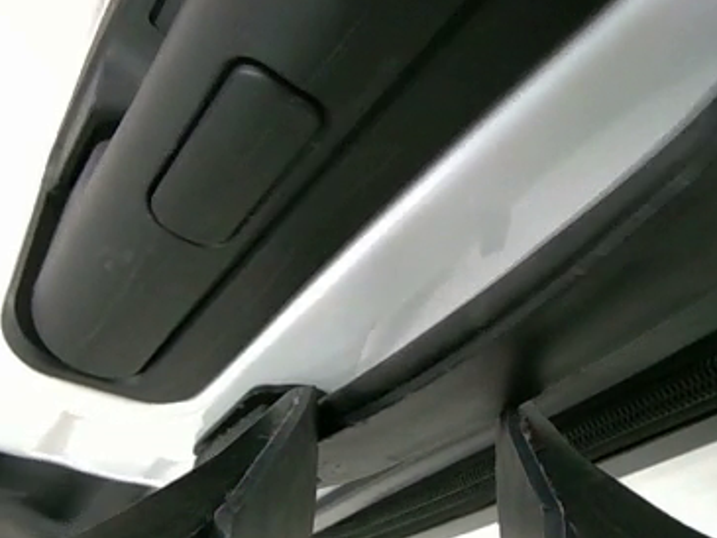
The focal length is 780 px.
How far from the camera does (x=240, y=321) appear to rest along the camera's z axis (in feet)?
0.50

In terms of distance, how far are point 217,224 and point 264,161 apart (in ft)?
0.06

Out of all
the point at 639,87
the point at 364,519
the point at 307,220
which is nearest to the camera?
the point at 639,87

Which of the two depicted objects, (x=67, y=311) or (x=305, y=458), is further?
(x=67, y=311)

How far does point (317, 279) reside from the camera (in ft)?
0.46

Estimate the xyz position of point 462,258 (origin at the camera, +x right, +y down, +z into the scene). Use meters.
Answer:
(0.017, -0.002, 0.122)

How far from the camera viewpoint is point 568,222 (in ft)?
0.36

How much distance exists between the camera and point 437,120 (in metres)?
0.11

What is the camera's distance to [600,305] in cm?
11.0

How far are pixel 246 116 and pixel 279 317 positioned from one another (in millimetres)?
49

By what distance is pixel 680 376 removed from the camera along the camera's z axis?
0.13 meters

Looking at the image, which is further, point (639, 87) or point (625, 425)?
point (625, 425)

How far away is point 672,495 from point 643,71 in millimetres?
127

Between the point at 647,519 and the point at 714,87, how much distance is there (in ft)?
0.17

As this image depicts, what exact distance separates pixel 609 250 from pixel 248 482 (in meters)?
0.06

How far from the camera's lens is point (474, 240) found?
4.68 inches

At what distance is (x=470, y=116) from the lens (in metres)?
0.10

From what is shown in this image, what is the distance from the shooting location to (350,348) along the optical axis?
5.80 inches

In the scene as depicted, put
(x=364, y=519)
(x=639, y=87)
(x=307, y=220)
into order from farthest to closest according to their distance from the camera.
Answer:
1. (x=364, y=519)
2. (x=307, y=220)
3. (x=639, y=87)

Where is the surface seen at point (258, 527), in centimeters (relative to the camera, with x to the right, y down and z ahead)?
(-1.2, 3.2, 9.5)

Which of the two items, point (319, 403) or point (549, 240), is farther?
point (319, 403)

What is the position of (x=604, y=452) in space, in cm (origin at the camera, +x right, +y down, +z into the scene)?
(4.7, 3.5, 14.3)

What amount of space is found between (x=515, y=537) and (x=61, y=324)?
108 mm
